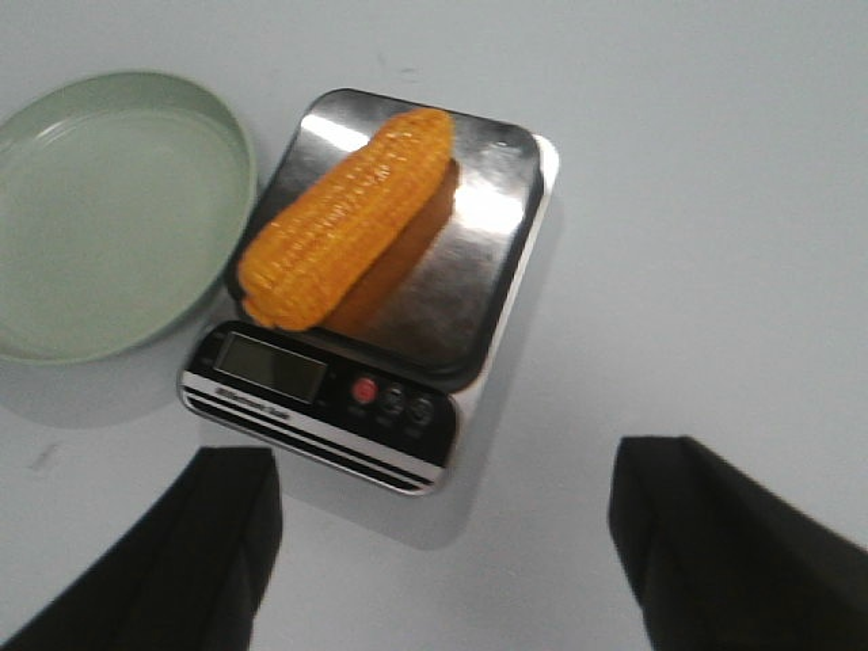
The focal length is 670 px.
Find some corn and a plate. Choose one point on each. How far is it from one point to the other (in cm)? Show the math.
Corn: at (318, 247), depth ≈ 29.5 cm
Plate: at (128, 168), depth ≈ 41.8 cm
Offset across the image ≈ 15.0 cm
Depth offset = 41.8 − 29.5 = 12.3 cm
Straight-line distance = √(offset across the image² + depth offset²) = √(15.0² + 12.3²) = 19.4 cm
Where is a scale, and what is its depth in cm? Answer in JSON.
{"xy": [372, 392], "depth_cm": 32.0}
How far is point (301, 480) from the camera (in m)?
0.332
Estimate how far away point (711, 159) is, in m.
0.374
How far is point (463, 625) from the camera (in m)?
0.298
